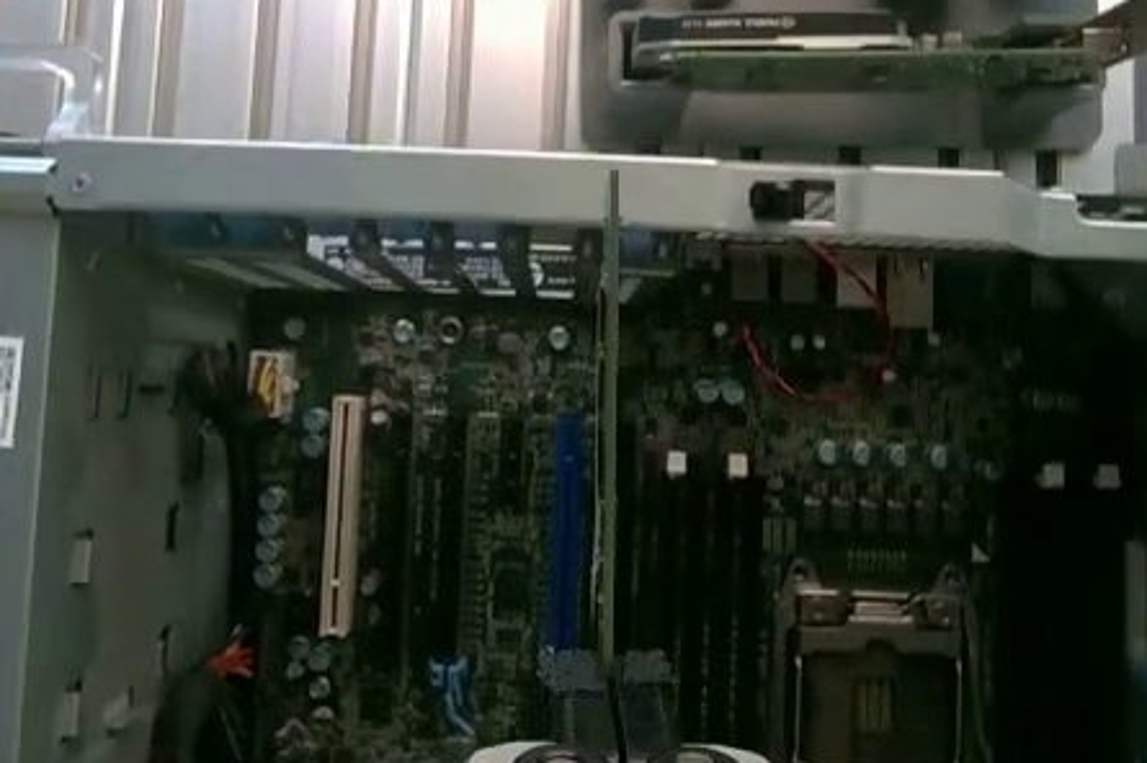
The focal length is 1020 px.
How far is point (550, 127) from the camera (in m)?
0.406
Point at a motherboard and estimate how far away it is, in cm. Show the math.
Location: (818, 398)
Edges: (253, 523), (987, 508)
Size in the image = √((987 - 253)² + (523 - 508)²) = 734 px
Real size ≈ 27.2 cm
Depth = focal length · real size / size in the image = 1020 · 27.2 / 734 = 37.8 cm
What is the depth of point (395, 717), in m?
0.372
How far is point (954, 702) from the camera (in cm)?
36.8
